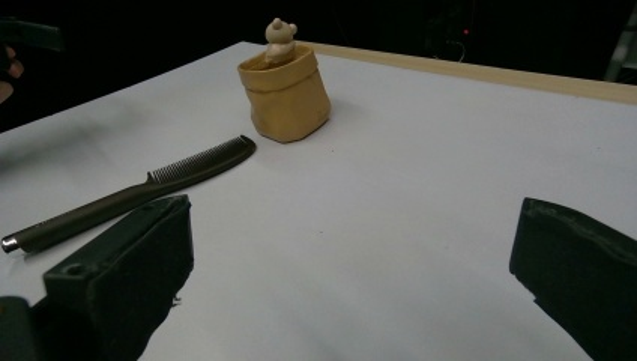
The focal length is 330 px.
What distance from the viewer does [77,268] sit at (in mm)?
57

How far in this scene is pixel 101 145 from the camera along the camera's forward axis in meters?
0.406

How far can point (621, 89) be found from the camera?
34.9cm

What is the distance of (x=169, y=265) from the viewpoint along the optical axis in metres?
0.076

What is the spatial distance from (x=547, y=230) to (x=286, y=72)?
0.850ft

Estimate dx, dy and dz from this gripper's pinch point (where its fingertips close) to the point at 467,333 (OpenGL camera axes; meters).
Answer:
(0.067, -0.068, -0.051)

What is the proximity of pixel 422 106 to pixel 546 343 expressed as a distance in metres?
0.254

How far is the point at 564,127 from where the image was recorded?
28.2 centimetres

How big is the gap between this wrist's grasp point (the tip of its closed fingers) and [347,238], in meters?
0.117

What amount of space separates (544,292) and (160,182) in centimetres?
30.2

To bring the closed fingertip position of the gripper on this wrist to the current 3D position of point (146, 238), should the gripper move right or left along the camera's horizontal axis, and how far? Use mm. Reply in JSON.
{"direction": "left", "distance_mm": 45}

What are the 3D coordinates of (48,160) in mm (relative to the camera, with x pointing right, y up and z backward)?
(-328, 26, -395)

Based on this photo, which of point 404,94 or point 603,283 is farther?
point 404,94

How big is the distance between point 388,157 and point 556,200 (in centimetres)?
12.7

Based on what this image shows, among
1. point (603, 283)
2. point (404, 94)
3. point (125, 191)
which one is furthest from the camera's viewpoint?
point (404, 94)

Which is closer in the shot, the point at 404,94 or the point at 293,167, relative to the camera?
the point at 293,167

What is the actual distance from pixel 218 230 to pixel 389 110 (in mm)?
220

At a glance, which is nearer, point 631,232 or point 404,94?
point 631,232

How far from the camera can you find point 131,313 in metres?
0.064

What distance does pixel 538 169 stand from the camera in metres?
0.246

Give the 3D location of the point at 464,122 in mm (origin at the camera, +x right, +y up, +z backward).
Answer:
(142, 57, -312)

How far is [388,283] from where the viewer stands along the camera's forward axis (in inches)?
7.59

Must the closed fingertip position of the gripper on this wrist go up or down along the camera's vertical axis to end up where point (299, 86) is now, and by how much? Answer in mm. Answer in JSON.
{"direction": "up", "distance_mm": 97}

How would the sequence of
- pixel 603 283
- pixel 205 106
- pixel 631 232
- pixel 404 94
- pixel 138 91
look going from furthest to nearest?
pixel 138 91 → pixel 205 106 → pixel 404 94 → pixel 631 232 → pixel 603 283

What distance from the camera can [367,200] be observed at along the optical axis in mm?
251

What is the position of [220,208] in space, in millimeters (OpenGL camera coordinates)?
(-81, -22, -272)

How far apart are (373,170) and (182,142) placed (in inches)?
9.01
